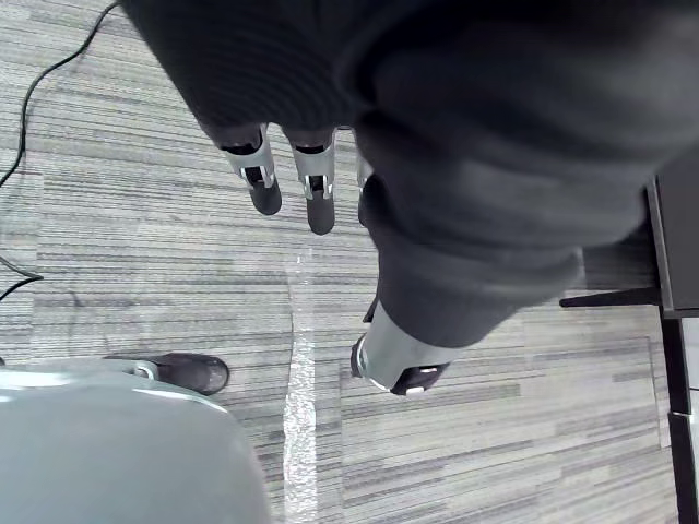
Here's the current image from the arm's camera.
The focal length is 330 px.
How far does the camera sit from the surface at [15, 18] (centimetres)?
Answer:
About 50.2 centimetres.
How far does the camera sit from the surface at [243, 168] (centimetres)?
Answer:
About 14.5 centimetres.
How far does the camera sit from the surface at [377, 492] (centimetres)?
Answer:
About 64.1 centimetres.
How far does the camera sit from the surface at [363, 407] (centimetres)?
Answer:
About 64.4 centimetres.
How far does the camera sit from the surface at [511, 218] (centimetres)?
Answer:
About 6.2 centimetres.
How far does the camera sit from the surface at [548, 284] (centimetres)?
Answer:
About 7.5 centimetres.
